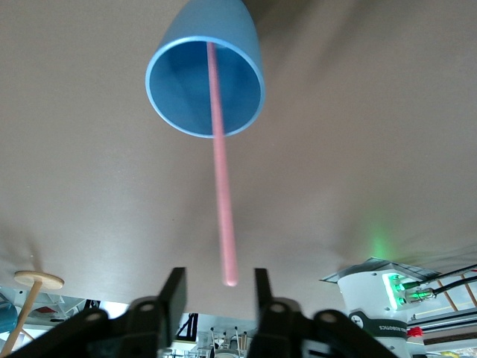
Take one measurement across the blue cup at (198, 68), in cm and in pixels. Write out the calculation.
Real size ≈ 7.3 cm
Endpoints: (146, 75), (261, 61)
Size in pixels = √((261 − 146)² + (75 − 61)²) = 116 px
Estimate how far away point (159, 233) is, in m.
0.600
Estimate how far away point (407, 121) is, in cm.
33.4
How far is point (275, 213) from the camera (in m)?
0.513
